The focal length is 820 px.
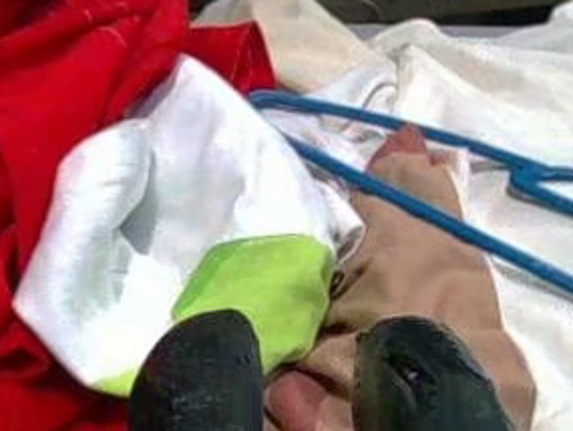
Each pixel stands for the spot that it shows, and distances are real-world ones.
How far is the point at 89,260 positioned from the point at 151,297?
2.4cm

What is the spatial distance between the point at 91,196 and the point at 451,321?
0.385 feet

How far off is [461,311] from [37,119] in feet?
0.492

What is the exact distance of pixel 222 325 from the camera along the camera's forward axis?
92 millimetres

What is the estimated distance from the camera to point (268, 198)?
0.278 metres

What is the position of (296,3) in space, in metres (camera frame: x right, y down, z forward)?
(0.006, -0.146, 0.587)

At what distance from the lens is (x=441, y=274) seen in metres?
0.275

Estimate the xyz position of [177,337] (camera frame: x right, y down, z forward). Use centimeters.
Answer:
(-1.2, 1.3, 8.8)

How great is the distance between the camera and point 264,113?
15.36 inches

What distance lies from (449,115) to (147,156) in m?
0.210

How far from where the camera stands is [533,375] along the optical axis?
0.814ft

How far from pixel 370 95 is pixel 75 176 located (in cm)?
24.6

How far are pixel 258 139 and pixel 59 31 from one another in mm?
85

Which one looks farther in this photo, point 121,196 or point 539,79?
point 539,79

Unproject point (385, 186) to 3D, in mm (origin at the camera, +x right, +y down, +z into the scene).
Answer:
(39, -11, 330)

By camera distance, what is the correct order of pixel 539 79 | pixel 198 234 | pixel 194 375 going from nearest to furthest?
pixel 194 375 → pixel 198 234 → pixel 539 79

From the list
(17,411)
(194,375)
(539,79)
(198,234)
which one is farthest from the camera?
(539,79)

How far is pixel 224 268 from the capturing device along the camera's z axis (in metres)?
0.259

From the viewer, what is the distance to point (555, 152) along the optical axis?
0.412 meters

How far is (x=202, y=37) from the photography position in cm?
40.4

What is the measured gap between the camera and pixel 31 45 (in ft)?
0.987

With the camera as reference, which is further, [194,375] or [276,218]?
[276,218]
